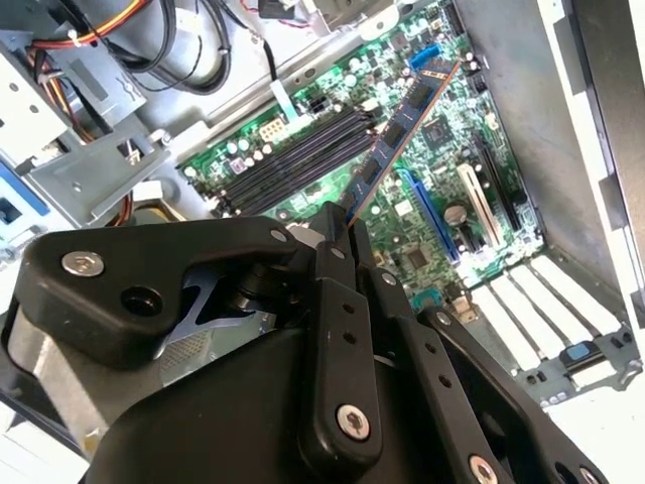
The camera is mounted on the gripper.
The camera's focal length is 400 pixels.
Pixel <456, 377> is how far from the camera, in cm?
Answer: approx. 8.5 cm
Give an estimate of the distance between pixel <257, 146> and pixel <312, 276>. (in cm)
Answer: approx. 23.9 cm
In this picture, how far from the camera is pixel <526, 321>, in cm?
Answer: approx. 33.3 cm
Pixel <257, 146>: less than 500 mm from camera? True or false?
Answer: true
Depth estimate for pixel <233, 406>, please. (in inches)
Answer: approx. 2.5 in
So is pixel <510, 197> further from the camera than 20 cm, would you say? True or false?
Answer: true
